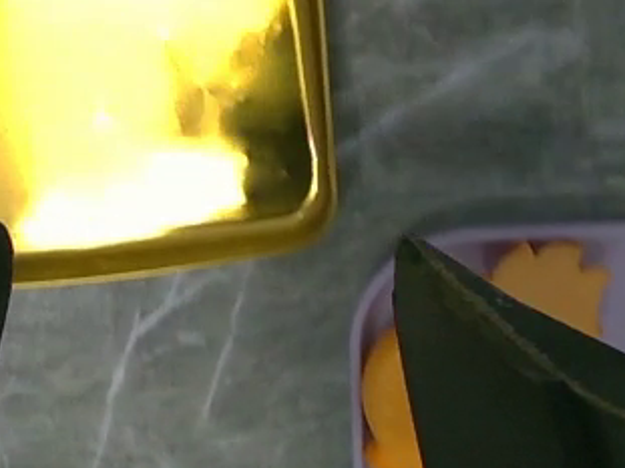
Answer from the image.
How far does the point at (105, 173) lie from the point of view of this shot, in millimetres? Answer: About 229 millimetres.
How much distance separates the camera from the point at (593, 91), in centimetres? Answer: Around 22 centimetres.
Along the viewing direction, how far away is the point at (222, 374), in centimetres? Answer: I'd estimate 25 centimetres.
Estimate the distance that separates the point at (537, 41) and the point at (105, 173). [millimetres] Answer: It comes to 128 millimetres.
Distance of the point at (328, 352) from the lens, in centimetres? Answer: Roughly 25 centimetres from the viewpoint.
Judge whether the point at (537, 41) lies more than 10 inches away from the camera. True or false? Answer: false
